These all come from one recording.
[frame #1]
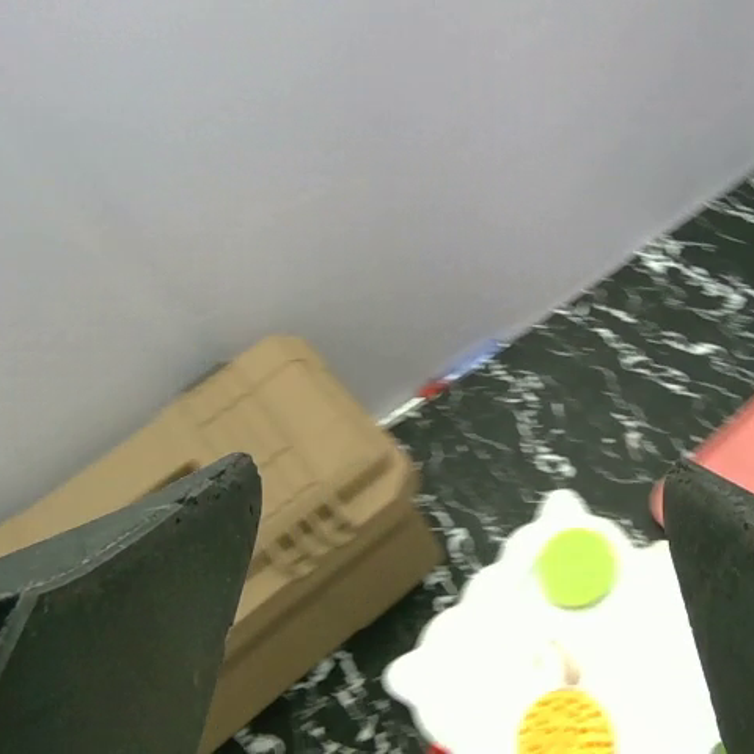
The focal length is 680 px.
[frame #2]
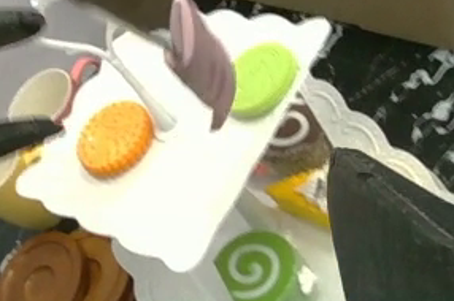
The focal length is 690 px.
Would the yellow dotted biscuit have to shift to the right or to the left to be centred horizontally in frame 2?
Right.
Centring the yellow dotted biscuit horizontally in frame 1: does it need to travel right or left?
Left.
